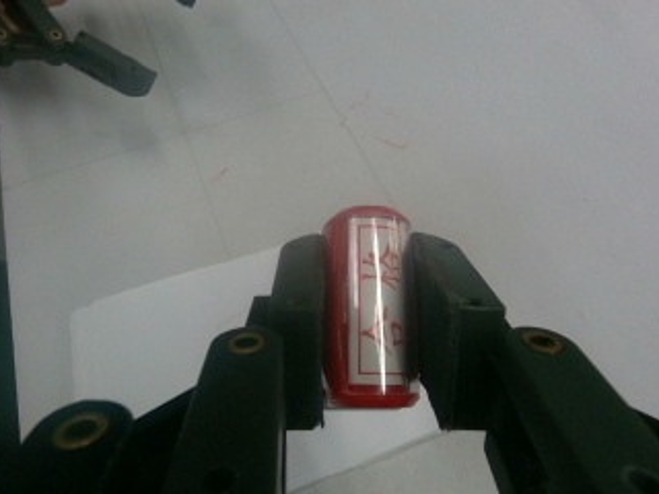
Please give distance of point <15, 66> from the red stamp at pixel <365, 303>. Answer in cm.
The 3D distance between point <15, 66> and the red stamp at pixel <365, 303> comes to 32.7 centimetres.

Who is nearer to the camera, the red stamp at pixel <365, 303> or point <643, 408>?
Of the red stamp at pixel <365, 303> and point <643, 408>, the shallower in depth is the red stamp at pixel <365, 303>.

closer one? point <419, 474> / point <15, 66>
Comparing how far point <419, 474> and point <15, 66> are from the camera, the nearer is point <419, 474>.

